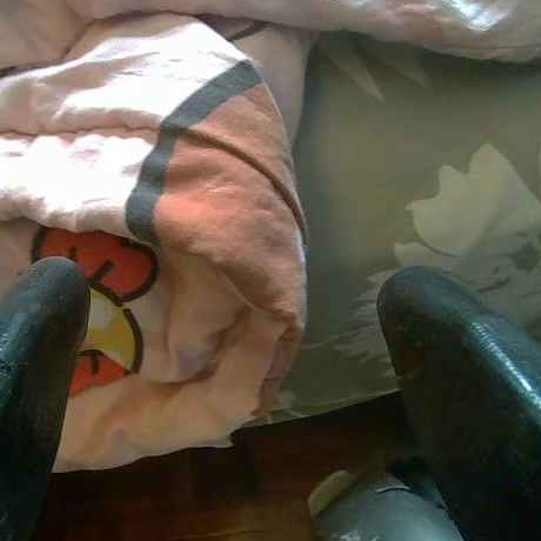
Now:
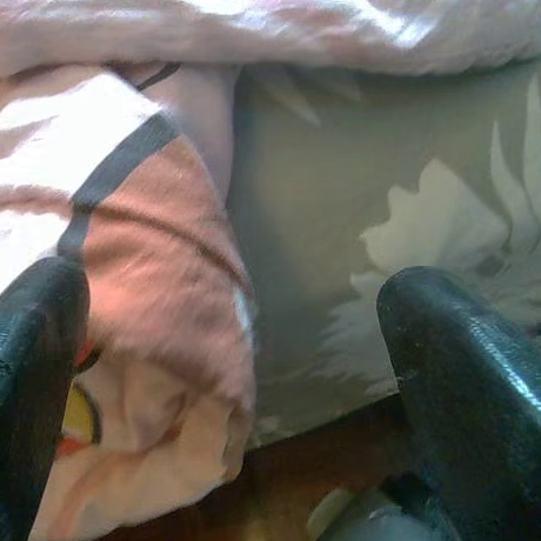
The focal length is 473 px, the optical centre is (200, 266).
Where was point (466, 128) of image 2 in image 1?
[521, 117]
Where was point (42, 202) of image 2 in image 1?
[129, 128]
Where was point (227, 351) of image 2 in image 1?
[288, 273]
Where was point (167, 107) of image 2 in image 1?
[252, 59]
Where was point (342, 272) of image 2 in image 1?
[387, 239]
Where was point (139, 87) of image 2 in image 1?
[228, 39]
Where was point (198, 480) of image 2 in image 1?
[229, 415]
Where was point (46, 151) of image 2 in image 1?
[138, 83]
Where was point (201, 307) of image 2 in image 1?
[270, 231]
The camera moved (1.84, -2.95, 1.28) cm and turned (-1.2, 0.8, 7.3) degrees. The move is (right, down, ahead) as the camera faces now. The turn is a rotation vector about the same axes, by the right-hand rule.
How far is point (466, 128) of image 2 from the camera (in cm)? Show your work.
In image 1: (521, 117)
Lens distortion: small
Without the rotation = (521, 117) rotated by (1.2, -0.8, -7.3) degrees = (492, 68)
Disparity in y = 68 − 128 = -60 px
Pixels from centre = 68 − 266 = -198 px
Depth = (focal length × move down − pixels from centre × move ahead) / disparity = (473 × (-2.95) − (-198) × 1.28) / (-60) = (-1395.35 − (-253.44)) / (-60) = -1141.91 / (-60) = 19.0 cm
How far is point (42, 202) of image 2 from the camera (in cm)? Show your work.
In image 1: (129, 128)
Lens distortion: small
Without the rotation = (129, 128) rotated by (1.2, -0.8, -7.3) degrees = (104, 128)
Disparity in y = 128 − 202 = -74 px
Pixels from centre = 128 − 266 = -138 px
Depth = (focal length × move down − pixels from centre × move ahead) / disparity = (473 × (-2.95) − (-138) × 1.28) / (-74) = (-1395.35 − (-176.64)) / (-74) = -1218.71 / (-74) = 16.5 cm
